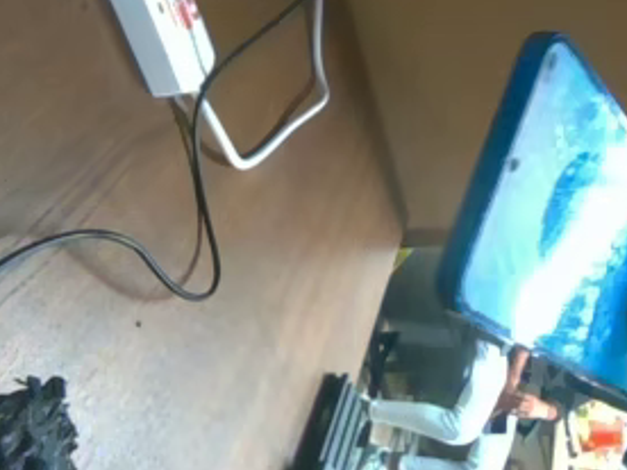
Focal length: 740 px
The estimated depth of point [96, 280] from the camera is 18 inches.
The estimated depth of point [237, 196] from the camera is 24 inches.
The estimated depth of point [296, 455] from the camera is 26 inches.
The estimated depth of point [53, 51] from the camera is 17 inches.
